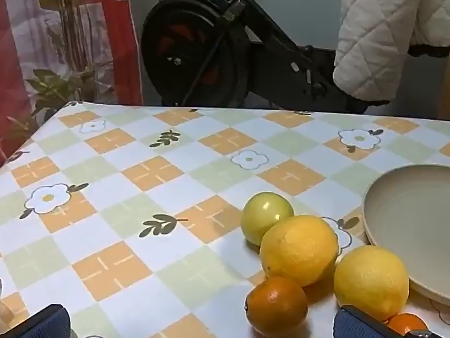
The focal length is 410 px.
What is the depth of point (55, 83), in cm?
98.5
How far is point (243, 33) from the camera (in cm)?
120.5
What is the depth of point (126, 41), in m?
1.108
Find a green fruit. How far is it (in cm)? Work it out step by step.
Pixel: (266, 217)
Endpoints: (243, 234), (282, 196)
Size in pixels = √((282 − 243)² + (234 − 196)²) = 54 px
True size ≈ 4.6 cm
Distance = focal length × true size / size in pixels = 410 × 4.6 / 54 = 34.9 cm
